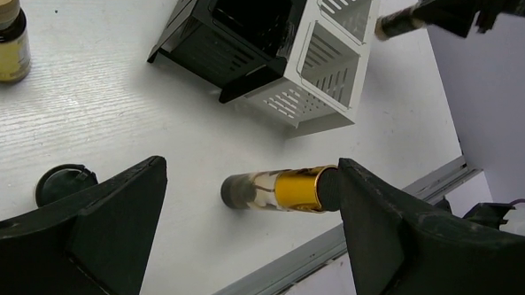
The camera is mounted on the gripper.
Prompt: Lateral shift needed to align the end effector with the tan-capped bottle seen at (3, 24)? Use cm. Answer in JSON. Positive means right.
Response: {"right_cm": -16.5}

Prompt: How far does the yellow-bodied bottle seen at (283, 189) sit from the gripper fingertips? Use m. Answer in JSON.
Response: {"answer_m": 0.188}

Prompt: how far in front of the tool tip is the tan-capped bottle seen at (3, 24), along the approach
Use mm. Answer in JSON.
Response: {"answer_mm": 111}

